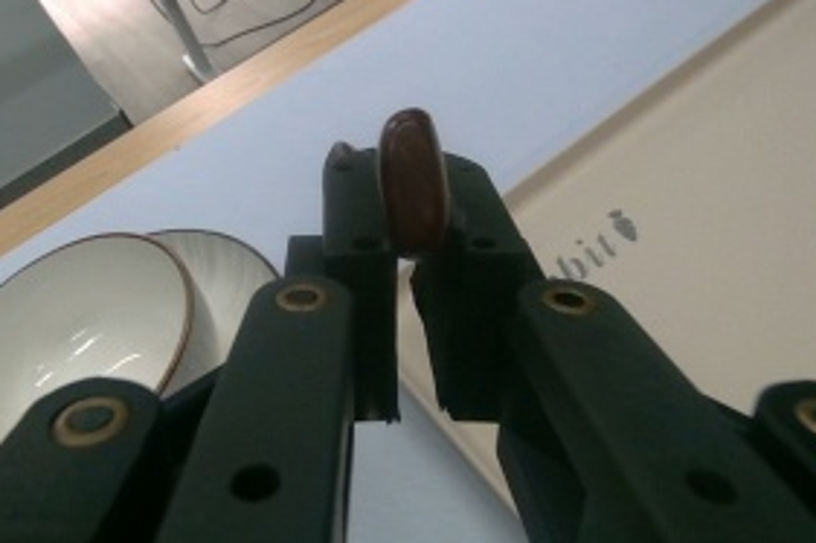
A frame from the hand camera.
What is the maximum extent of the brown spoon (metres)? about 0.022 meters
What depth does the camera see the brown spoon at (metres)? about 0.094 meters
